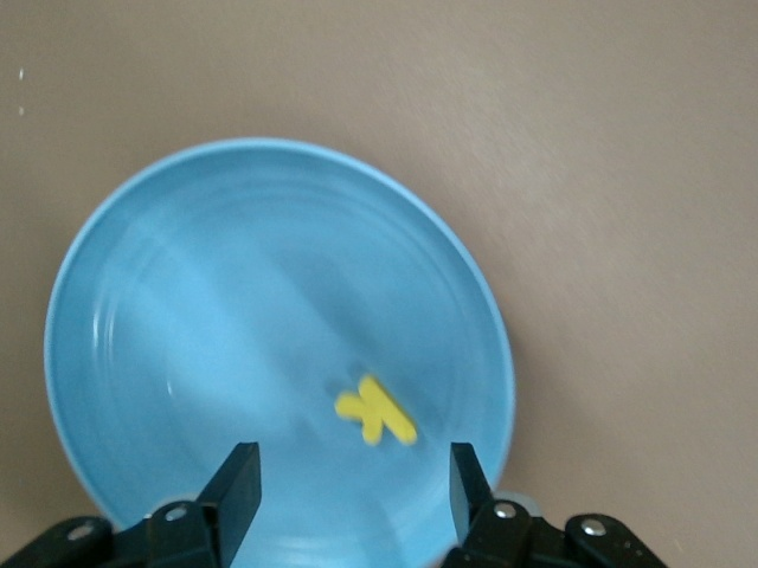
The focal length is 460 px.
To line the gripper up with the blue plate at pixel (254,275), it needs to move 46 mm to the left.
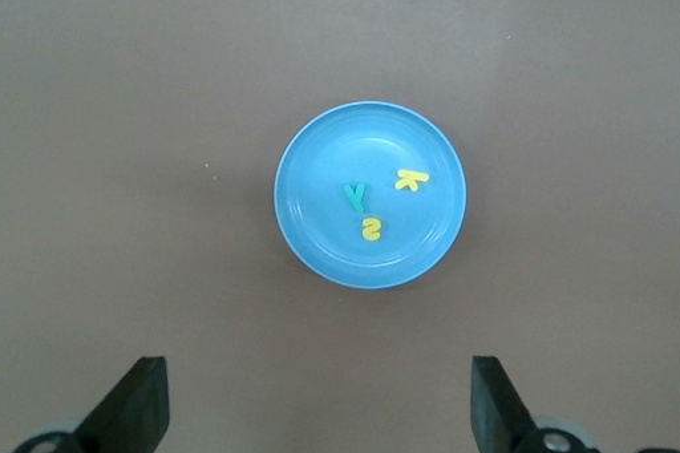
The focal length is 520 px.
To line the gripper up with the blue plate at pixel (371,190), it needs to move 29 mm to the right.
